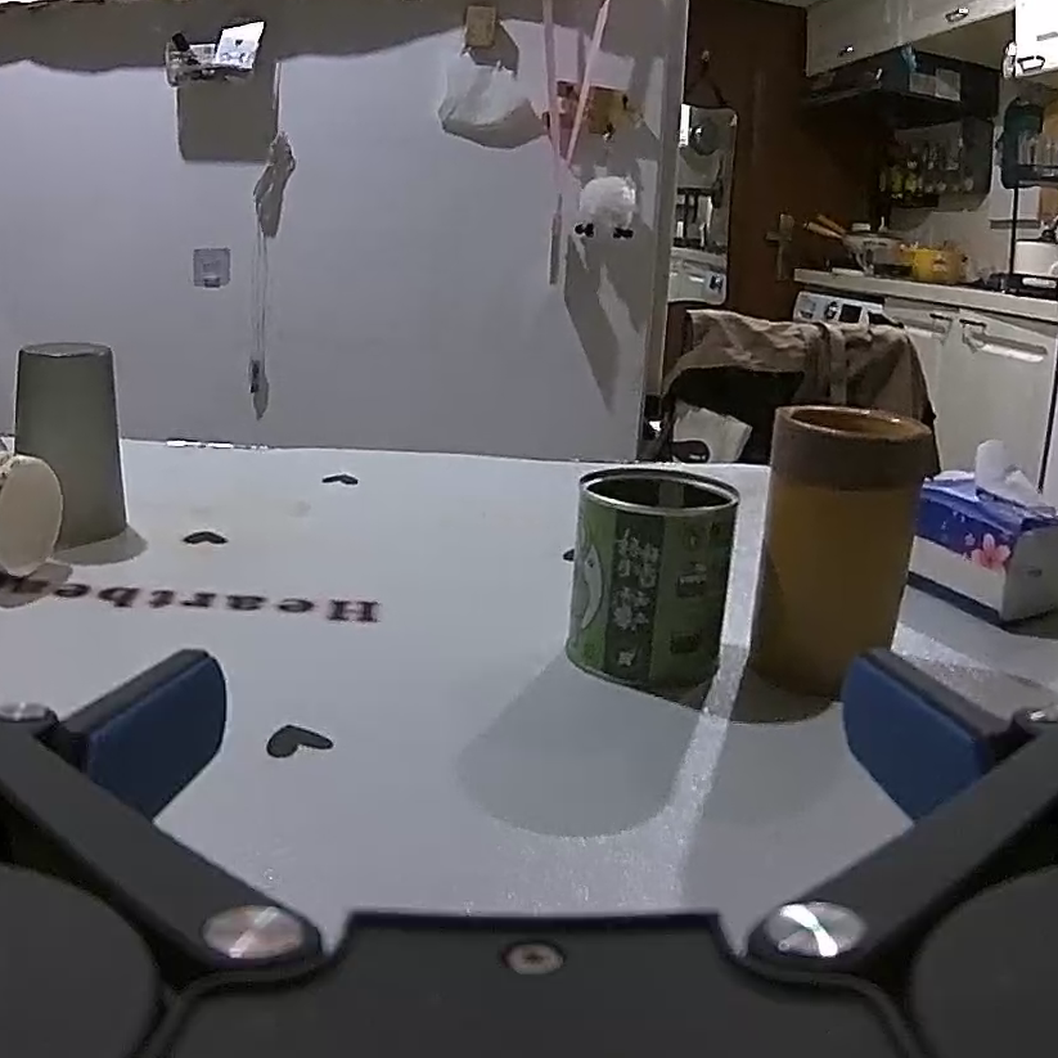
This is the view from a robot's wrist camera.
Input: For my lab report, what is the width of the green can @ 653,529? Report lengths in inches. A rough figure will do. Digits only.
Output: 3
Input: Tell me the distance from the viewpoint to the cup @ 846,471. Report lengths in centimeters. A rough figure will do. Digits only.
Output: 39
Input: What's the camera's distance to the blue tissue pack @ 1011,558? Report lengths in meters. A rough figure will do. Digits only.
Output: 0.47
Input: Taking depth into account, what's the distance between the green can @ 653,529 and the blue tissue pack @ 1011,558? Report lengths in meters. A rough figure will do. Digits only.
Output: 0.22
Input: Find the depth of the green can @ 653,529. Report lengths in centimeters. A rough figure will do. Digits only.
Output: 40
